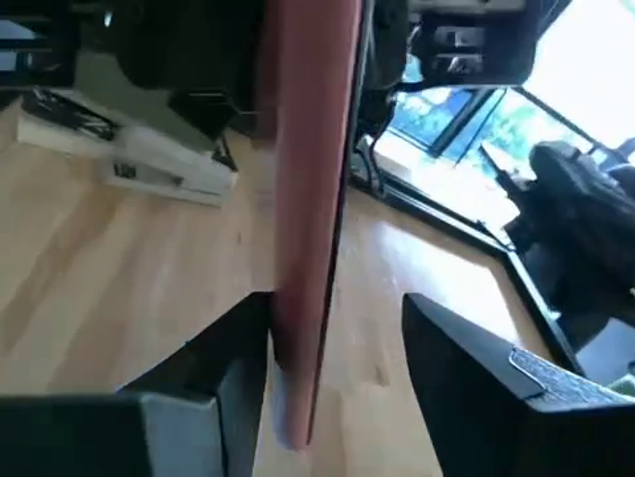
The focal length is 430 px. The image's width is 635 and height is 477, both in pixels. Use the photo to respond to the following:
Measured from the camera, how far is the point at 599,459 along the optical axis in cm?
4.5

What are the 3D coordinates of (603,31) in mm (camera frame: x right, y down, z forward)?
(2120, -1534, 3209)

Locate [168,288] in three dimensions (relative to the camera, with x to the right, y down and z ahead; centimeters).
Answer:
(-12.1, 4.0, 34.3)

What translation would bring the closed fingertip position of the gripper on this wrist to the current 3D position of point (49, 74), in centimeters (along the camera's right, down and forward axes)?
(-8.5, -6.6, 1.1)

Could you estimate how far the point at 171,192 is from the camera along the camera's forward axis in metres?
0.421

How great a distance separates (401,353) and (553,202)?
3.428 feet

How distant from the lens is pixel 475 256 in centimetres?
72.0

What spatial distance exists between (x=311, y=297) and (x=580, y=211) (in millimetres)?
1297

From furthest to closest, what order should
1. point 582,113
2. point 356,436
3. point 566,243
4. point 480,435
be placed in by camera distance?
point 582,113 → point 566,243 → point 356,436 → point 480,435

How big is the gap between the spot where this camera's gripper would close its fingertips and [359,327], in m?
0.335

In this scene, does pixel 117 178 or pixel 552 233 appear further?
pixel 552 233

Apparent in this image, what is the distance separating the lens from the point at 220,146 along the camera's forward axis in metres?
0.497

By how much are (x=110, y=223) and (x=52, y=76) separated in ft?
0.851

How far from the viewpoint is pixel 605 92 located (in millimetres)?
3441

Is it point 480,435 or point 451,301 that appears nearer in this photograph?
point 480,435

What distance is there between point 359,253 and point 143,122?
28.6 centimetres

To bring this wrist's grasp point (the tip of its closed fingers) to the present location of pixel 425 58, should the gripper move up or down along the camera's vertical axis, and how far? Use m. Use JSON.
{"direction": "up", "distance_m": 0.081}

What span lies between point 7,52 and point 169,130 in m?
0.349

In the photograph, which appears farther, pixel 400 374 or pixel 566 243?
pixel 566 243

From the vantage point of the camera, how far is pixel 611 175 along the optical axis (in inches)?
72.83

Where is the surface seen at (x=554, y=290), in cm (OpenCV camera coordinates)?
(68.3, 15.1, 124.5)

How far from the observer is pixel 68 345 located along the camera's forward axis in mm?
268

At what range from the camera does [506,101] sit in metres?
3.448

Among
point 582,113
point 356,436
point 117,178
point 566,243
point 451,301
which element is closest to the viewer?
point 356,436

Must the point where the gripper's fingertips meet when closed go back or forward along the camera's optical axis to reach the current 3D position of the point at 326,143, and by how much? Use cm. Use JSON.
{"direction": "back", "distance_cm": 3.4}

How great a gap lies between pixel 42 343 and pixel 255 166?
0.343 metres

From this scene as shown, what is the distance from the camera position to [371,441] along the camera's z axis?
0.341 meters
